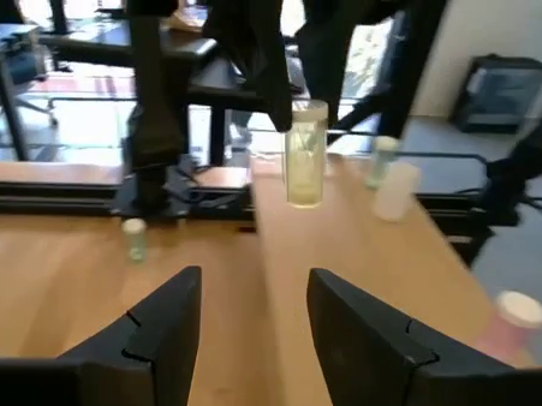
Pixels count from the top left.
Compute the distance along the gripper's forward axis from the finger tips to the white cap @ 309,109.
about 0.130 m
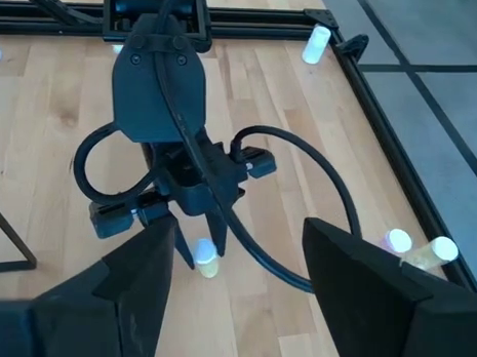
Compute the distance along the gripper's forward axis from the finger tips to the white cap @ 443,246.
about 0.233 m
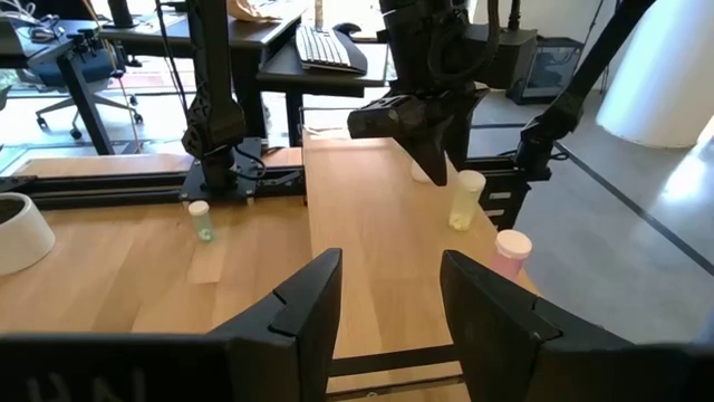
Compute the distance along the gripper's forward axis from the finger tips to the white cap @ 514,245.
about 0.155 m
